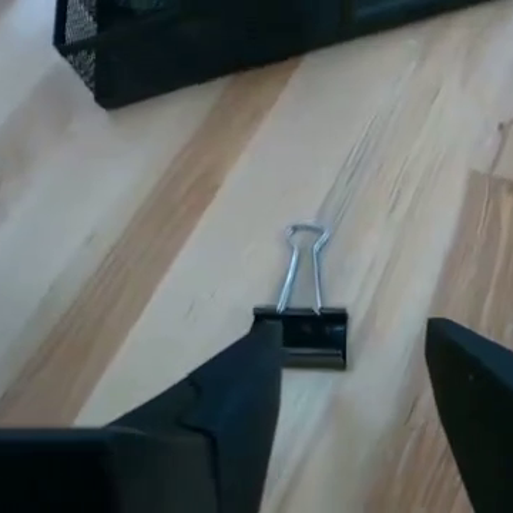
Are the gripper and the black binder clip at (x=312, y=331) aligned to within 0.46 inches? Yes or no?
no

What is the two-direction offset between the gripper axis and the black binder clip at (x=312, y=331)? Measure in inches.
left: 0.4 inches; down: 0.9 inches

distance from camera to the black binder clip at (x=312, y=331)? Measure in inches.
approx. 6.3 inches

